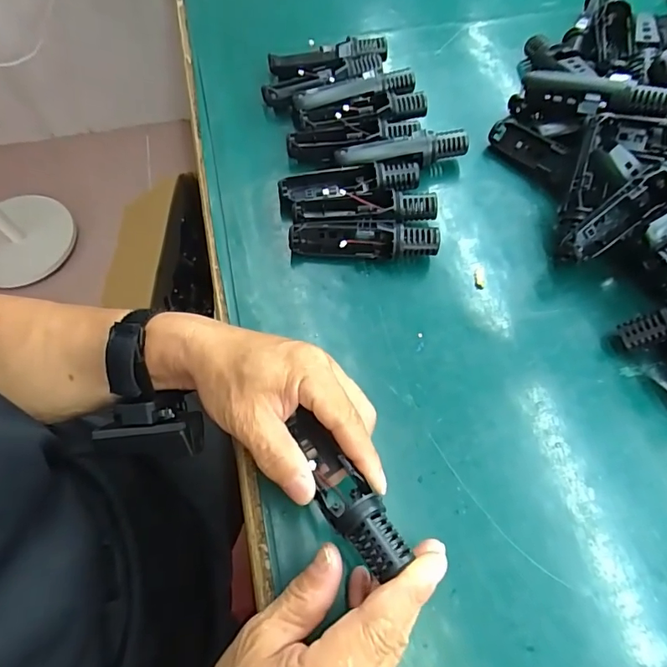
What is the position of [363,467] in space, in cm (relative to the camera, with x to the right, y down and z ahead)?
(1.7, 7.8, 27.8)

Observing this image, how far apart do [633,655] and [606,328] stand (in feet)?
0.733

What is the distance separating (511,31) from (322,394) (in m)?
0.492

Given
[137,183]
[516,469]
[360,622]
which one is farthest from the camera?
[137,183]

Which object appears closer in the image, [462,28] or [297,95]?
[297,95]

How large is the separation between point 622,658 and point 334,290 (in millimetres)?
306

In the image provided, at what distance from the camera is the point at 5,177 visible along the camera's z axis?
1449mm

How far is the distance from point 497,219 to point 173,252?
0.820 m

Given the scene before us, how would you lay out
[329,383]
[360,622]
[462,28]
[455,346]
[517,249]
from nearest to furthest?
[360,622]
[329,383]
[455,346]
[517,249]
[462,28]

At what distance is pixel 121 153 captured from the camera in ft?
4.636

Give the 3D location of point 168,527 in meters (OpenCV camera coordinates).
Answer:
(-0.148, 0.173, 0.425)

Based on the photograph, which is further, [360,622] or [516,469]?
[516,469]

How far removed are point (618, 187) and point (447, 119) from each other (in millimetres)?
184

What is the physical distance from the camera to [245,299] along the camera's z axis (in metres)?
0.386

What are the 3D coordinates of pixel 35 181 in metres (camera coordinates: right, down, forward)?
(-0.921, -0.470, 1.459)

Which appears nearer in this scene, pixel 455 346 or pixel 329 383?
pixel 329 383

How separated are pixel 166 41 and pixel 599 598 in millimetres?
1560

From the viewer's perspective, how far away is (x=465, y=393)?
360 millimetres

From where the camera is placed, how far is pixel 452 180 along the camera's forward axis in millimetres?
460

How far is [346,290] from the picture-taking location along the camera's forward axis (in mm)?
397

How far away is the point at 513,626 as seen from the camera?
0.296 metres

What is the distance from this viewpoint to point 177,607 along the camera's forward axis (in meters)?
0.400

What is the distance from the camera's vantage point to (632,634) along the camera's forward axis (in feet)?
0.972
